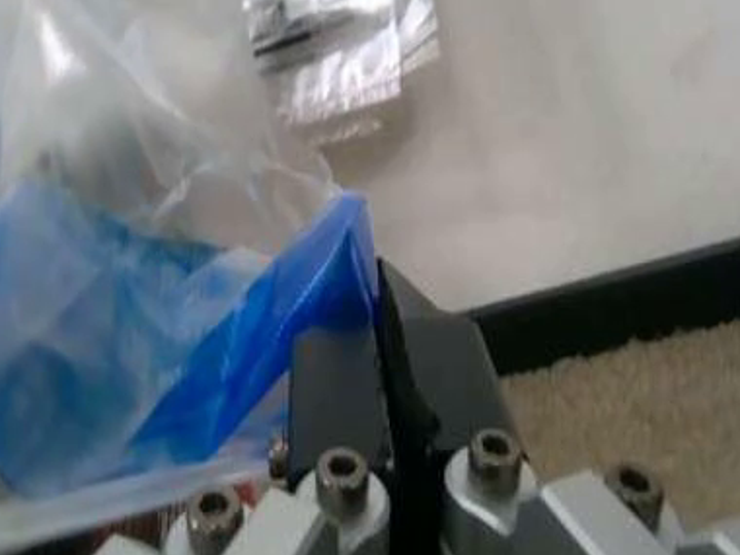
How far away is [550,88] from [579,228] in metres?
0.08

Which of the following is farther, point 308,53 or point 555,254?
point 555,254

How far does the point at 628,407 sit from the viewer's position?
0.44 meters

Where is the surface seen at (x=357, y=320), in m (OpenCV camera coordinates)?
(-0.003, 0.006, 0.122)

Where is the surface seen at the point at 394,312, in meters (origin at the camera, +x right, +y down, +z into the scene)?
(0.004, 0.005, 0.121)

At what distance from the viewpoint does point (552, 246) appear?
1.603 ft

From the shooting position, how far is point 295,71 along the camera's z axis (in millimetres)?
389

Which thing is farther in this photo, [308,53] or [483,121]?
[483,121]

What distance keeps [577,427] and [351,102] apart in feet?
0.74

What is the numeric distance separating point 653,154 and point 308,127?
245 mm

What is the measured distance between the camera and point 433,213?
48.7 cm

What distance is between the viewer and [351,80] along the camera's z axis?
1.275 ft

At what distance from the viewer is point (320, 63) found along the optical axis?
388 mm

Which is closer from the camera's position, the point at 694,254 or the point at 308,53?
the point at 308,53

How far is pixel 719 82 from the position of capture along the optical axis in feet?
1.47

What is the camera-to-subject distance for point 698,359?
0.46 metres

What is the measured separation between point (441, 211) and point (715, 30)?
0.20 meters
